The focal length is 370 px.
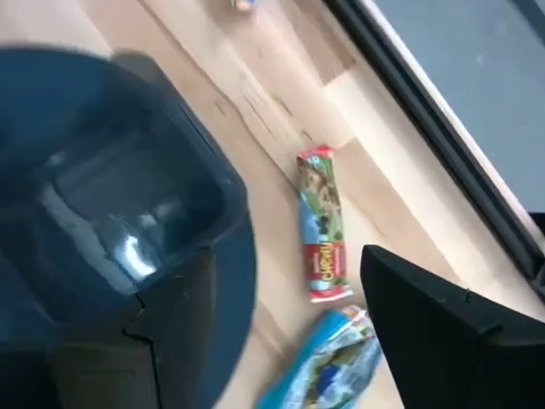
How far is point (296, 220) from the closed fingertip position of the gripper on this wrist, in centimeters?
22.3

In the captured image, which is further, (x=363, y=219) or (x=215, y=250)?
(x=363, y=219)

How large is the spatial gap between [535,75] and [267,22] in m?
1.42

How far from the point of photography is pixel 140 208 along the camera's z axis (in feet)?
1.02

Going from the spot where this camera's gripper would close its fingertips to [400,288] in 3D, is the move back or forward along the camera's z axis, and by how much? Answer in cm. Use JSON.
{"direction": "back", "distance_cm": 2.5}

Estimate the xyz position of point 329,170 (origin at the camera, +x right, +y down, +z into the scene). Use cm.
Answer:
(4.9, -2.9, 32.1)

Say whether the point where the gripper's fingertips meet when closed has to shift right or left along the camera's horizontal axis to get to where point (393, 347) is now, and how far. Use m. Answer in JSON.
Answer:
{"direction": "right", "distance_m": 0.021}

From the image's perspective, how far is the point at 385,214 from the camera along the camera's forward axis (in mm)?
343

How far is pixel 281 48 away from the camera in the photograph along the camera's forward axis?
0.34 metres

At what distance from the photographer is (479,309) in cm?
6.9

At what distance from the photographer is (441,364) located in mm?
71

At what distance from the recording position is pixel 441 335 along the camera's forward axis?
7.0 centimetres

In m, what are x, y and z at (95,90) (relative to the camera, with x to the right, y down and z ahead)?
(-0.149, -0.097, 0.308)

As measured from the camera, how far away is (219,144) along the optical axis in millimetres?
325

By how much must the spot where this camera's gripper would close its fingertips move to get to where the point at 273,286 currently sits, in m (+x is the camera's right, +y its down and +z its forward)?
(-0.007, 0.054, 0.216)

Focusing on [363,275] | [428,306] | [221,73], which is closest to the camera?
[428,306]

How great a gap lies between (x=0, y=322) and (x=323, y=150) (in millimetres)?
302

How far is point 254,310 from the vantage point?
0.32m

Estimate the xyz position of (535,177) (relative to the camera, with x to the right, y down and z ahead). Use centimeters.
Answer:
(93.1, -9.5, 132.6)

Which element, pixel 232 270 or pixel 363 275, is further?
pixel 232 270

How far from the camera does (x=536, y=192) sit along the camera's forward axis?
1.32m

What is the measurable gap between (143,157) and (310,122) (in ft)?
0.49

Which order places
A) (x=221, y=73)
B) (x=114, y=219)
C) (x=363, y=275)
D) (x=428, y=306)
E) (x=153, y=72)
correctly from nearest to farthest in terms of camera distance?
(x=428, y=306), (x=363, y=275), (x=153, y=72), (x=114, y=219), (x=221, y=73)

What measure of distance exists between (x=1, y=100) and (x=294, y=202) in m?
0.26

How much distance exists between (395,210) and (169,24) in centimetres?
26.3

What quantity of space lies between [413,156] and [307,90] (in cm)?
11.7

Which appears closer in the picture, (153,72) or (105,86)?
(153,72)
